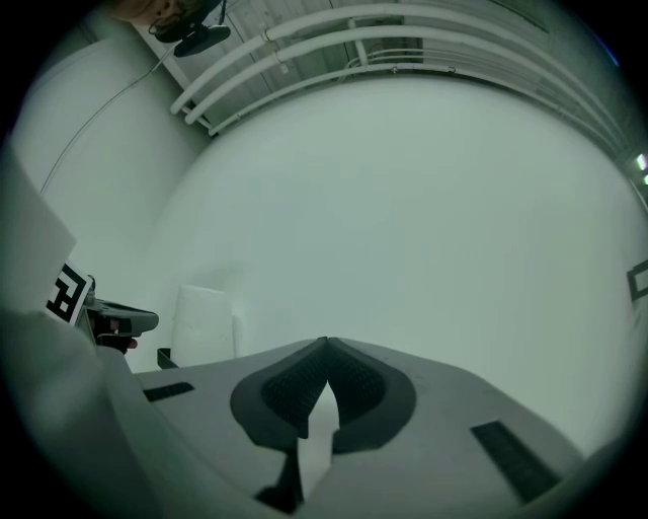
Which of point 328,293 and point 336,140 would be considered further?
point 336,140

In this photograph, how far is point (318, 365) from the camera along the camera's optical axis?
8.6cm

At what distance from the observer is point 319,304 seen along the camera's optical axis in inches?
7.40

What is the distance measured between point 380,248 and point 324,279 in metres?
0.08

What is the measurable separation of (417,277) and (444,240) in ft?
0.21

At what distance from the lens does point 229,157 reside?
55.1cm

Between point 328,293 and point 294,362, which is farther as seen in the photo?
point 328,293

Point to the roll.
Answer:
[204, 323]

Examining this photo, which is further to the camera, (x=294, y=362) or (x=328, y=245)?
(x=328, y=245)

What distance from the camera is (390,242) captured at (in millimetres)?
191

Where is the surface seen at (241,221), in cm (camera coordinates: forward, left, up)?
(30.2, 18.1, 8.1)

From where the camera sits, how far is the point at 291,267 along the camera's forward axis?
220mm

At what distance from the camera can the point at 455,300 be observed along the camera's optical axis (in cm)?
14.3

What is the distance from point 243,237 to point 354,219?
0.21 m

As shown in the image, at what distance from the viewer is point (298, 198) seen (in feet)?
0.89

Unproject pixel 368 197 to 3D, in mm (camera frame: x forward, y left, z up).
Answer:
(227, -67, 98)

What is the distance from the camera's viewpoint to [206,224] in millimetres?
363

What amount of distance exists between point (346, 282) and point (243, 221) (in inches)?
10.03
